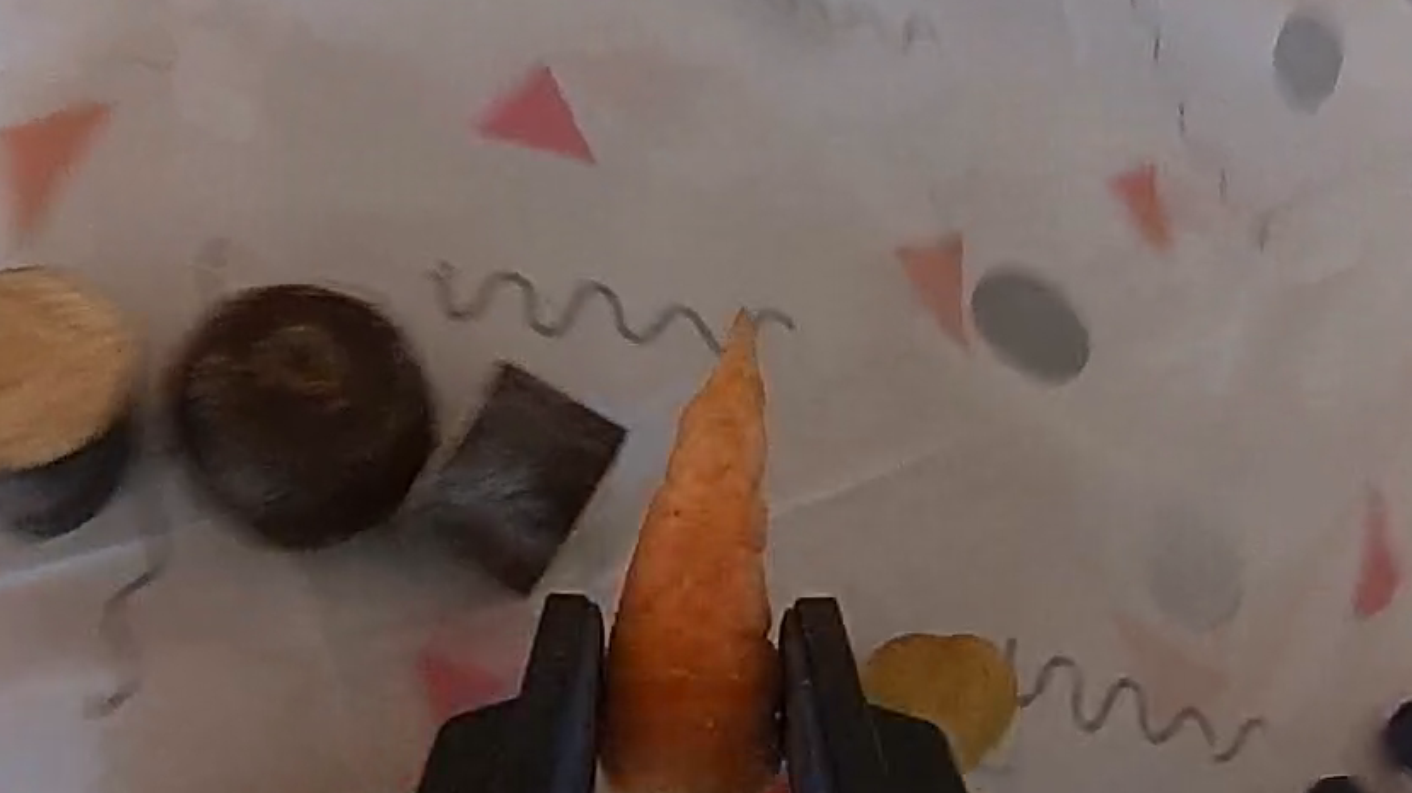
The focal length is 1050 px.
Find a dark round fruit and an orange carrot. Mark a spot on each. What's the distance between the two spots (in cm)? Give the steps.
Dark round fruit: pixel (300, 400), depth ≈ 14.9 cm
Orange carrot: pixel (688, 730), depth ≈ 10.1 cm
Offset across the image ≈ 6.5 cm
Depth offset = 14.9 - 10.1 = 4.8 cm
Distance = √(offset across the image² + depth offset²) = √(6.5² + 4.8²) = 8.1 cm
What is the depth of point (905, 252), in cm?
22.8
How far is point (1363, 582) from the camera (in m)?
0.221
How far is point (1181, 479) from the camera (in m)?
0.220
